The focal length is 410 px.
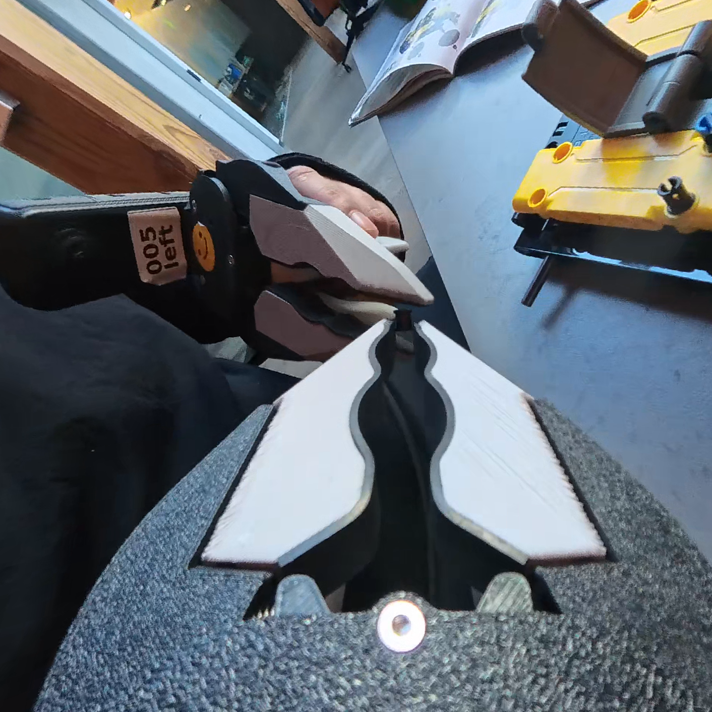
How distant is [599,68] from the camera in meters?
0.113

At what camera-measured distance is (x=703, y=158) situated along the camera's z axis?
90mm

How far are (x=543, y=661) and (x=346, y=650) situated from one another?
0.024 meters

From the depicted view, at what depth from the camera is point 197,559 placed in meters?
0.066

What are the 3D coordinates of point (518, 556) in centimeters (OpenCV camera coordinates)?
(2.6, 3.2, 6.0)

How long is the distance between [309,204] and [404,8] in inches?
20.17

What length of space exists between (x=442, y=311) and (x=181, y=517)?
0.184 m

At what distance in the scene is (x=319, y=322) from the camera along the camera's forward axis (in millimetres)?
178

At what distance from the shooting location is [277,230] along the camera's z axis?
7.29 inches

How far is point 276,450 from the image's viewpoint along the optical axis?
0.085m

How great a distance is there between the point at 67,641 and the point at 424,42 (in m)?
0.401

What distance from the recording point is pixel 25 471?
8.20 inches

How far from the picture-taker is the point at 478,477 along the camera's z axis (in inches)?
2.92

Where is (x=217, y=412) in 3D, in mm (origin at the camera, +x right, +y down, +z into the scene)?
(-85, 36, 272)

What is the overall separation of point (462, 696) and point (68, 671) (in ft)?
0.159

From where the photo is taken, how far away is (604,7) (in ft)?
0.650

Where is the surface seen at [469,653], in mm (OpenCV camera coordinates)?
(14, 36, 47)
